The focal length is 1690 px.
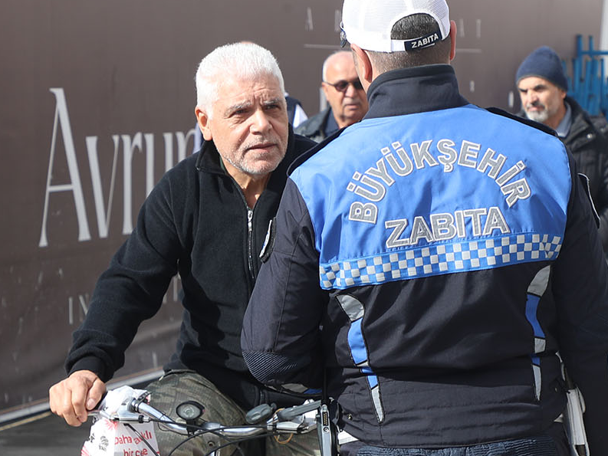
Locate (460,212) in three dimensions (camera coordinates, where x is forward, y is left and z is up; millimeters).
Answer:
(3102, -285, 28)

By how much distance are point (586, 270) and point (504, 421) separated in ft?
1.13

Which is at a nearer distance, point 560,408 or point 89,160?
point 560,408

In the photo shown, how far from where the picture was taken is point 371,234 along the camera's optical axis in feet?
10.2

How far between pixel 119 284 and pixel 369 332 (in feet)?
3.68

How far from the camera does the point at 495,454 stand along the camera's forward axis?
10.2 feet

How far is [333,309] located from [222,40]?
7.92 m

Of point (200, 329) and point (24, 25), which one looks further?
point (24, 25)

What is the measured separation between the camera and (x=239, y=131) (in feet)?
13.1

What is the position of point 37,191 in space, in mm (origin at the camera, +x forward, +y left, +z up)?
(9322, 1480, 204)

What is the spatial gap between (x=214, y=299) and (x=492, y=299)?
115 centimetres

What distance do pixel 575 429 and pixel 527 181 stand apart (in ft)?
1.63

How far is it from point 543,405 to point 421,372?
0.81 ft

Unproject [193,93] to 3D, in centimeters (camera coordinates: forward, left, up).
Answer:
(1080, 71, 86)

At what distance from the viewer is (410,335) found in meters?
3.10

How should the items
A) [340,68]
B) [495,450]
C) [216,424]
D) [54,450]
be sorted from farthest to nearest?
[54,450] → [340,68] → [216,424] → [495,450]

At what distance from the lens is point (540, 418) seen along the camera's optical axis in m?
3.16

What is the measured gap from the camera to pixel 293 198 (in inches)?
127

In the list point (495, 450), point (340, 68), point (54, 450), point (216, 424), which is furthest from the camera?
point (54, 450)

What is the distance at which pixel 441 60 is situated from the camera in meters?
3.30

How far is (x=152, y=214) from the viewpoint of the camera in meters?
4.15

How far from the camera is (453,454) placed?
3.10 meters

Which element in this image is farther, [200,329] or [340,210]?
[200,329]
